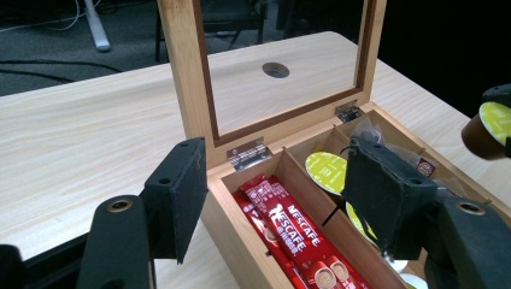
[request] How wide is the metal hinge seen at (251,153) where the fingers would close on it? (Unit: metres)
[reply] about 0.019 m
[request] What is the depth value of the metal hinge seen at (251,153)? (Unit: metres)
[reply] about 0.231 m
